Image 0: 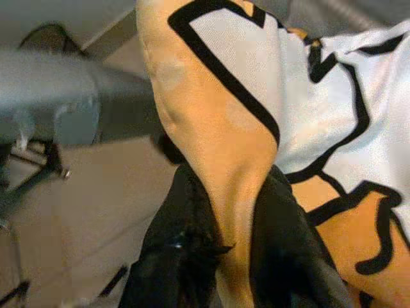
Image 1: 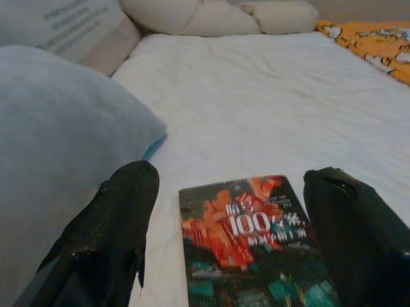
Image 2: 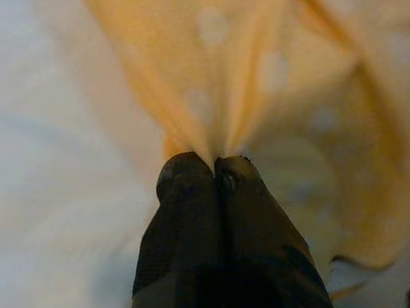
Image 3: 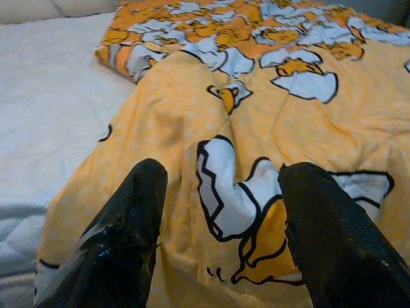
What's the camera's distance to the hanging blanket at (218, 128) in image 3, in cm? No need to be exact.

about 31 cm

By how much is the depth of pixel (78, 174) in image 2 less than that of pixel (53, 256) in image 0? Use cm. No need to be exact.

76 cm

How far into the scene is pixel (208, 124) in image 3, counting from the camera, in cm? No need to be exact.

about 31 cm

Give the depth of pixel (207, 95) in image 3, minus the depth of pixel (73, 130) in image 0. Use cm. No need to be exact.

9 cm

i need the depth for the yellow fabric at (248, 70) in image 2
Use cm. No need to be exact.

about 9 cm

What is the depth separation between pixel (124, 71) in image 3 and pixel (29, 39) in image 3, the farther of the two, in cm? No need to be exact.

about 31 cm

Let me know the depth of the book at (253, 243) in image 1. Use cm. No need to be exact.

about 29 cm

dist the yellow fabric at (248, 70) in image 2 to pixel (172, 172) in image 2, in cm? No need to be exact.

about 4 cm

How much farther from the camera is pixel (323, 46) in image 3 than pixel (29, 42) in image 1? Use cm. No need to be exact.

18 cm

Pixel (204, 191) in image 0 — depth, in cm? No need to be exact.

about 7 cm

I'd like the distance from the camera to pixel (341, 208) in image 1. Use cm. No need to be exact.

about 7 cm

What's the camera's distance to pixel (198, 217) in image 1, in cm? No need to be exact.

about 32 cm

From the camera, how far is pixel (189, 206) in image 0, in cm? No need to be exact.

about 6 cm

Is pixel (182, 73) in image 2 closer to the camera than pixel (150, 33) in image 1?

yes

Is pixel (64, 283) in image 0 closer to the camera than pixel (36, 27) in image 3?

yes

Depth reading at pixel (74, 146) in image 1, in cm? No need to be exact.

about 24 cm

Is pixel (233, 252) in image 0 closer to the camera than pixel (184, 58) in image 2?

yes

